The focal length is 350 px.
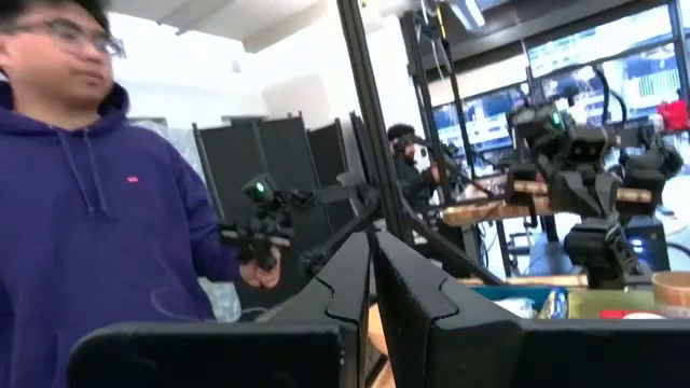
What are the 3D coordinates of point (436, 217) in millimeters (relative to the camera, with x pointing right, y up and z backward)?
(494, -141, -1869)

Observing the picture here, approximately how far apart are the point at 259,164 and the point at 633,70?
4.177m

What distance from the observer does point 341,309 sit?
6.2 centimetres

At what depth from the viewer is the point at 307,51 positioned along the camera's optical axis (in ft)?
15.076

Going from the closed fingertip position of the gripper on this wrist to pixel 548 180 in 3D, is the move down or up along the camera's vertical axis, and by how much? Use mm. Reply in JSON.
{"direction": "up", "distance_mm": 33}

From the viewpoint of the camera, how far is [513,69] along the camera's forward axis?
4454 mm

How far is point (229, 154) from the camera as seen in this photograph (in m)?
3.132

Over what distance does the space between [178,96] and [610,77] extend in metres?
4.895

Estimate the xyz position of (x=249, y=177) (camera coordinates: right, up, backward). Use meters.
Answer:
(-0.864, 0.123, -3.233)

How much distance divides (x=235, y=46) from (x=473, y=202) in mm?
4010

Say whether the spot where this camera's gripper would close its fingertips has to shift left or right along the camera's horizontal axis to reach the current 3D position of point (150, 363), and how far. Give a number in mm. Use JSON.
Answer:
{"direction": "left", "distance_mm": 30}

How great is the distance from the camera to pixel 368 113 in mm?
737

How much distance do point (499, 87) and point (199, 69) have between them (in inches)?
148.69

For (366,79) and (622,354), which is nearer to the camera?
(622,354)

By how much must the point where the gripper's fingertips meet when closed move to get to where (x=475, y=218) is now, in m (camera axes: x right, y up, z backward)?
(0.626, -0.114, -1.571)

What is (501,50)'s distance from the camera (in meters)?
4.489

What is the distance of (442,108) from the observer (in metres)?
4.257

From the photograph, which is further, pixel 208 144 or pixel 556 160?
pixel 208 144

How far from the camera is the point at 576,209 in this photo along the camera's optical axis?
0.452 meters

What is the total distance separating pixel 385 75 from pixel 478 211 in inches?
115.18

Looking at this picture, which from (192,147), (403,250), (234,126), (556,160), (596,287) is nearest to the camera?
(403,250)

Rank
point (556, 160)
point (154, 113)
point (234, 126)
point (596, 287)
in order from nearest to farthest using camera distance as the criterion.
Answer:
point (556, 160)
point (596, 287)
point (234, 126)
point (154, 113)

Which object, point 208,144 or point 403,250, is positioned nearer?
point 403,250

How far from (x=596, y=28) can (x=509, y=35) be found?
0.914 metres

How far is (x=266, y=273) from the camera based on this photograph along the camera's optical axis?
0.666m

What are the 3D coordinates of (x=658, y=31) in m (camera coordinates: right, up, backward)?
(3.353, 1.689, -3.695)

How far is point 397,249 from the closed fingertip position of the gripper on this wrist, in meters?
0.017
